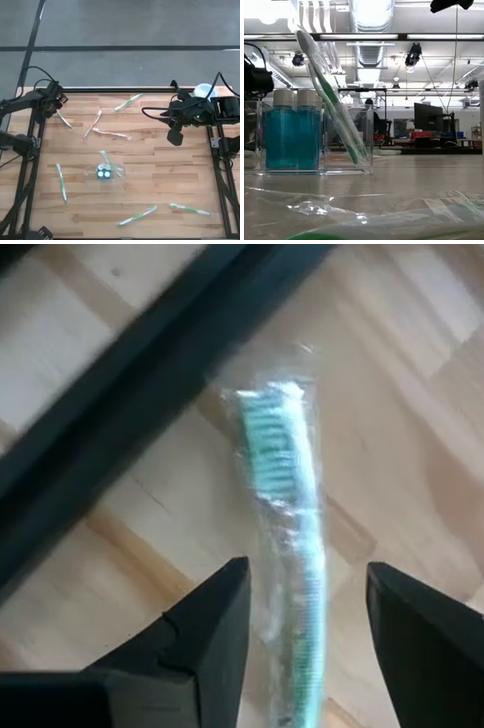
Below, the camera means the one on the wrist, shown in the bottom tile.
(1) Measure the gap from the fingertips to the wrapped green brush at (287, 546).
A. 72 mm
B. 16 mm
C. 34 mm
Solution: B
